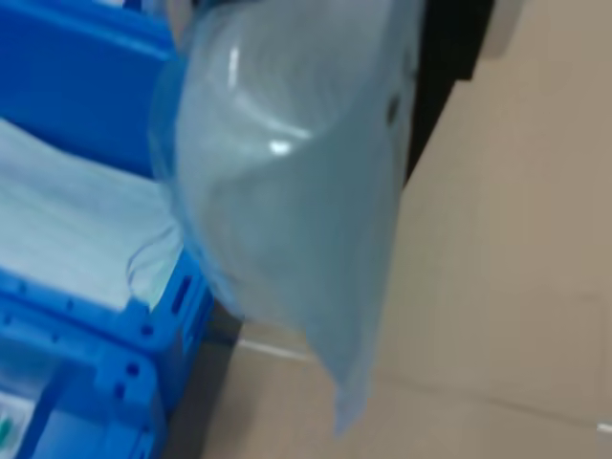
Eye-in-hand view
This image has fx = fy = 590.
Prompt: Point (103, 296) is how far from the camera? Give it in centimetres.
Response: 32.6 centimetres

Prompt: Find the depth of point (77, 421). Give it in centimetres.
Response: 30.7 centimetres

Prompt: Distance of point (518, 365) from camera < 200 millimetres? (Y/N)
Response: N

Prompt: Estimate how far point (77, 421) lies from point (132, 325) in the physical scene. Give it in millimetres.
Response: 110 millimetres

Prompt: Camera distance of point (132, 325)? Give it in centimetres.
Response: 23.1 centimetres

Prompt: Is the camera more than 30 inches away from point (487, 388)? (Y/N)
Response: N

